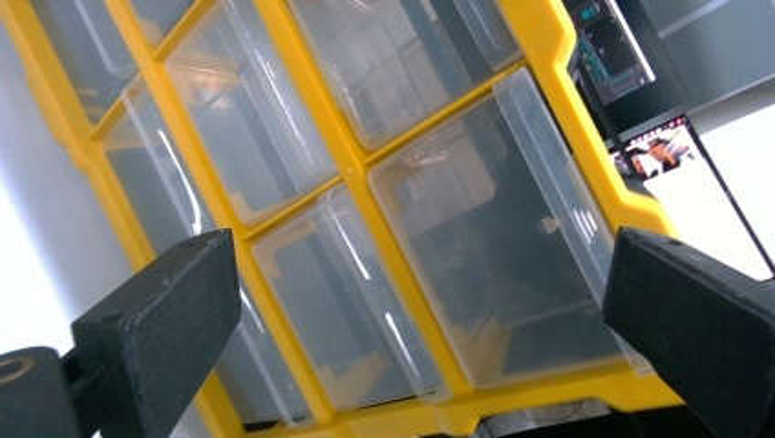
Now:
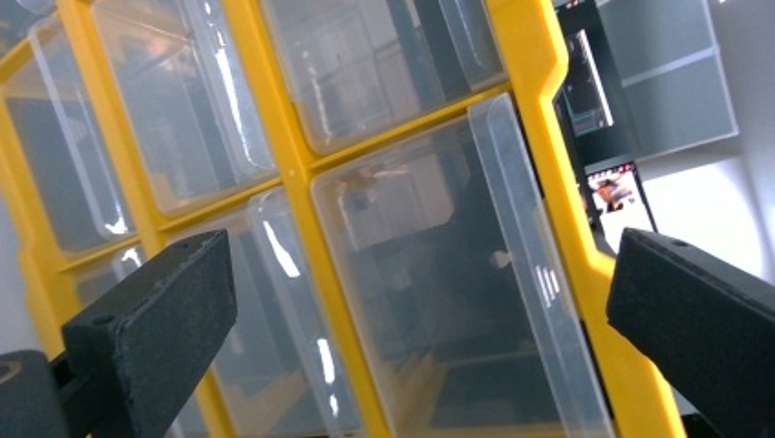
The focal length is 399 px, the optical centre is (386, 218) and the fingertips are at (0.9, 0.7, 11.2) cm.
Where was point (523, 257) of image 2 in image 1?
[560, 204]
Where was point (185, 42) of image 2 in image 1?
[236, 78]
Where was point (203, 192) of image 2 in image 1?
[272, 203]
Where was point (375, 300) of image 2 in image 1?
[441, 276]
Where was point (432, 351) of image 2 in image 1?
[495, 315]
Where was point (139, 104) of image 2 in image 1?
[211, 137]
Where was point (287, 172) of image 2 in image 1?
[346, 170]
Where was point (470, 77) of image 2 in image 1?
[490, 60]
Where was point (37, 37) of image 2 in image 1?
[128, 97]
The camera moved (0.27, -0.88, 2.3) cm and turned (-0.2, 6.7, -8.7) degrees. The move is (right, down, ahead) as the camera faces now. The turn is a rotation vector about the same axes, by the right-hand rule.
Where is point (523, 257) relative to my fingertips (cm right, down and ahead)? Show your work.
Match in image 1: (560, 204)
Lens distortion: small
Corrected for the turn = (560, 204) rotated by (0.2, -6.7, 8.7) degrees = (507, 225)
Shift in y = 225 - 257 = -32 px
Pixels from centre = 225 - 218 = 7 px
Depth = (focal length · move down - pixels from centre · move ahead) / shift = (399 · (-0.88) - 7 · 2.3) / (-32) = (-351.12 - 16.1) / (-32) = -367.22 / (-32) = 11.5 cm
Right of the camera = (x - centre x) · depth / focal length = (523 - 386) · 11.5 / 399 = 3.9 cm
Down from the camera = (y - centre y) · depth / focal length = (257 - 218) · 11.5 / 399 = 1.1 cm
From the fingertips = (right, down, depth) - fingertips = (3.9, 1.1, 11.5) - (0.9, 0.7, 11.2) = (3.0, 0.4, 0.3) cm
If I closed now, would that point be between the fingertips? maybe
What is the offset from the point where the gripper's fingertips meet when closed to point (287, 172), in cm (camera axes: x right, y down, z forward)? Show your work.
Match in image 1: (346, 170)
Lens distortion: small
Corrected for the turn = (346, 170) rotated by (0.2, -6.7, 8.7) degrees = (306, 159)
Shift in x = 306 - 287 = 19 px
Pixels from centre = 306 - 386 = -80 px
Depth = (focal length · move right - pixels from centre · move ahead) / shift = (399 · 0.27 - (-80) · 2.3) / 19 = (107.73 - (-184)) / 19 = 291.73 / 19 = 15.4 cm
Right of the camera = (x - centre x) · depth / focal length = (287 - 386) · 15.4 / 399 = -3.8 cm
Down from the camera = (y - centre y) · depth / focal length = (172 - 218) · 15.4 / 399 = -1.8 cm
From the fingertips = (right, down, depth) - fingertips = (-3.8, -1.8, 15.4) - (0.9, 0.7, 11.2) = (-4.7, -2.5, 4.2) cm
If I closed now, would that point be between the fingertips? no
